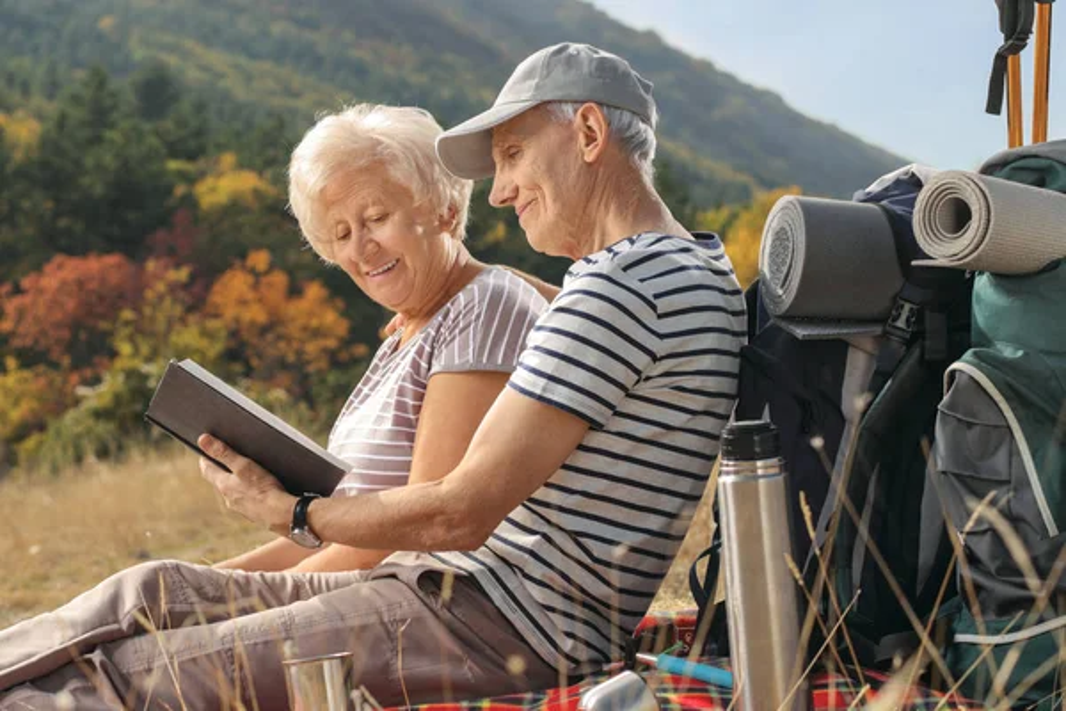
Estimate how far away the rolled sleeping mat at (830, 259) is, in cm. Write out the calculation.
Edges: (759, 259), (899, 259)
True size ≈ 23.4 cm
Size in pixels = 899 - 759 = 140 px
Focal length ≈ 1290 px
Depth = focal length · true size / size in pixels = 1290 · 23.4 / 140 = 215.6 cm
